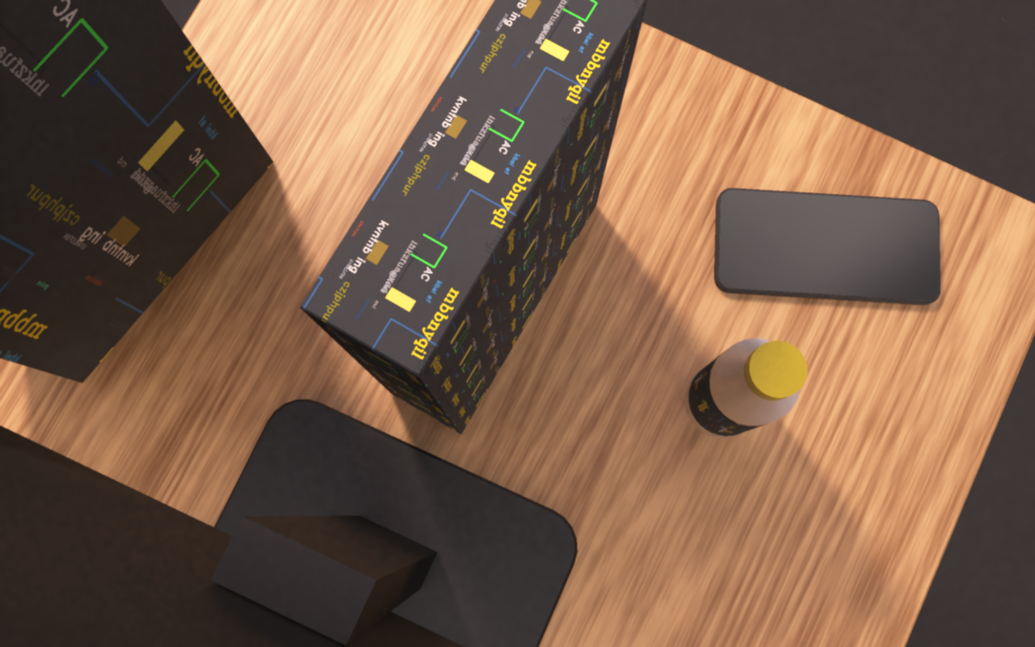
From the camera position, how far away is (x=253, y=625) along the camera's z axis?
1.057 feet

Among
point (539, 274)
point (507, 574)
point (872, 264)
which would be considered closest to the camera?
point (539, 274)

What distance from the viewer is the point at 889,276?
0.655 m

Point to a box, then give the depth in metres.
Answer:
(481, 203), 0.385 metres

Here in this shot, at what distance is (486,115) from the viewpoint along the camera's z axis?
0.393 m

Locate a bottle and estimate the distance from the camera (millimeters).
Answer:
(745, 387), 522 millimeters

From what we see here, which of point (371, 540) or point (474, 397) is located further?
point (474, 397)

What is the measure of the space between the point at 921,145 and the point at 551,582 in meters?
1.188

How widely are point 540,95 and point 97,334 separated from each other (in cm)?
37.5

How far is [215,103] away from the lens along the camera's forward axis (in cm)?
56.6

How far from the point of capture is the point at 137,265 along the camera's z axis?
2.001ft

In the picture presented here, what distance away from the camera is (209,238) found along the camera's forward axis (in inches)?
26.36

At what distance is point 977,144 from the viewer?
1.530 metres

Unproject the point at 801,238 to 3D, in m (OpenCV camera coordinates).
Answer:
(0.193, -0.058, 0.660)

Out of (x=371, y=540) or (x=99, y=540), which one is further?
(x=371, y=540)

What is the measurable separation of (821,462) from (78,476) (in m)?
0.446

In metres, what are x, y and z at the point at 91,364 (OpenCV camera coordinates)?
(-0.282, 0.027, 0.643)

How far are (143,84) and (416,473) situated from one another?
0.935 ft

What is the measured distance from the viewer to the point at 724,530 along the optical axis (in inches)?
24.84
